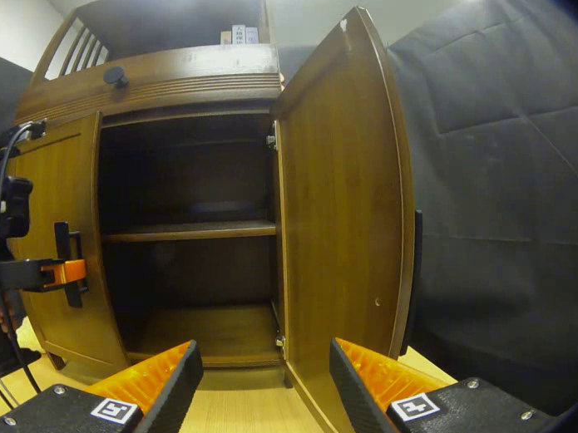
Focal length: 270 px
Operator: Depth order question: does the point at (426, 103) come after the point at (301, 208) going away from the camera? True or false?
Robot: True
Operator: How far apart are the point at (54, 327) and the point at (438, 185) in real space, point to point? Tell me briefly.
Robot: Close to 108.4 centimetres.
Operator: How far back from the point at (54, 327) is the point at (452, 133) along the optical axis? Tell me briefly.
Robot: Depth difference is 40.1 centimetres.
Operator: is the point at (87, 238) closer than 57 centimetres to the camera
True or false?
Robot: True
